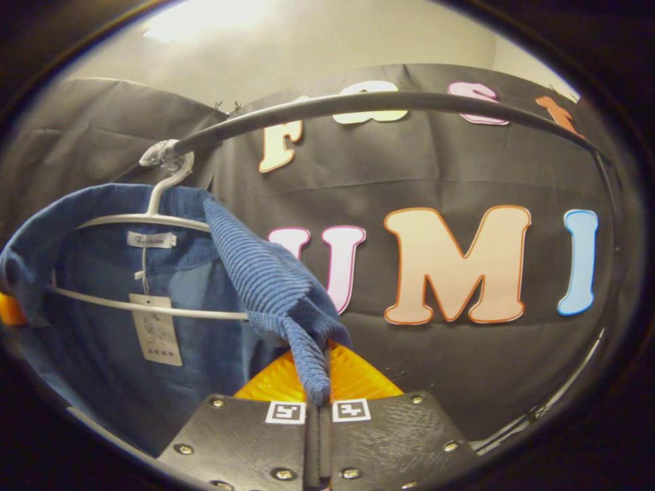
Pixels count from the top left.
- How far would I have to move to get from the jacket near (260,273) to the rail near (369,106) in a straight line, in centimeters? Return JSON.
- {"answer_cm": 15.2}
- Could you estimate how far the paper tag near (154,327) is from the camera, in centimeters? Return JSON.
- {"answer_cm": 15.5}
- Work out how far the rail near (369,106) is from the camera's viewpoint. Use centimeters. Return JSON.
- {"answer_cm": 12.3}
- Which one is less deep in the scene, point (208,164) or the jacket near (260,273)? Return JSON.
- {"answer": "jacket near (260,273)"}
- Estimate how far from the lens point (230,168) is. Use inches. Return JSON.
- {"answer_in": 33.0}
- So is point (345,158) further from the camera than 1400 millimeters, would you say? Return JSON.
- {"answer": false}
